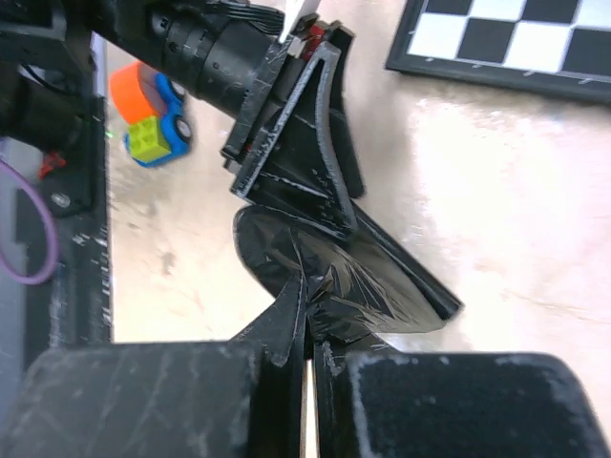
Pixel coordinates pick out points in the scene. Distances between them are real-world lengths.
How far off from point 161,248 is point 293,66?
0.776ft

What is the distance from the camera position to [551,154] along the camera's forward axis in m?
0.270

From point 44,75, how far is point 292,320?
1.642 ft

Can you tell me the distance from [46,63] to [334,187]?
18.8 cm

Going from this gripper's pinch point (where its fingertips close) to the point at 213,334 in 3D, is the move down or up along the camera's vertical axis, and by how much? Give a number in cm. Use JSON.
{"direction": "down", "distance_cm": 7.0}

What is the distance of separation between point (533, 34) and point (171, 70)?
250 mm

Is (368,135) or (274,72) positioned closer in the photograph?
(274,72)

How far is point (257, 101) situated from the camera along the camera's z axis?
207mm

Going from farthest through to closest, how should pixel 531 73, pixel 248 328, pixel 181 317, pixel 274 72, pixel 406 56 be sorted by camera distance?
pixel 181 317 → pixel 406 56 → pixel 531 73 → pixel 274 72 → pixel 248 328

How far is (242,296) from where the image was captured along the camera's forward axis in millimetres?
329

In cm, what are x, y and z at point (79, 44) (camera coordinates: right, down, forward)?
(-13.6, -11.1, 21.6)

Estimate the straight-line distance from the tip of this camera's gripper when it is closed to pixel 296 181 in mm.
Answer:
95

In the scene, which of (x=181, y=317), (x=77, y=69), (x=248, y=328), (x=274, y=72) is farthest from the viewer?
(x=181, y=317)

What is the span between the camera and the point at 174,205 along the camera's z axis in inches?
14.46

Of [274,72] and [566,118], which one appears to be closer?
[274,72]

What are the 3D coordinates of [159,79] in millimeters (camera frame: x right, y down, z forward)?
(-146, -148, 356)

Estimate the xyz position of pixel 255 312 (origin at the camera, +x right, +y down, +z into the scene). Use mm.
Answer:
(-50, 67, 323)

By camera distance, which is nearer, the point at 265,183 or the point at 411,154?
the point at 265,183

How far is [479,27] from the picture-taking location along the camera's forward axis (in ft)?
0.914

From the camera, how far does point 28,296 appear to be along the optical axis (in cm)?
40.1

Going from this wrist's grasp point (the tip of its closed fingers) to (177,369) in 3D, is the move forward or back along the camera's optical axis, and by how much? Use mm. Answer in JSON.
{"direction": "back", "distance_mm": 117}

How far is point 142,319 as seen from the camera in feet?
1.175

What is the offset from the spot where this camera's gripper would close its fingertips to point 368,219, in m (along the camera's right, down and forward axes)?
(0.041, -0.029, 0.120)

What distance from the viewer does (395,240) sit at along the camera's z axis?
10.69 inches

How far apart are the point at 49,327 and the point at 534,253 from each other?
45.4 centimetres

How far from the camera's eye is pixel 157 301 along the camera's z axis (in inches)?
14.03

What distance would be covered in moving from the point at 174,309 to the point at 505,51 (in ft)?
1.138
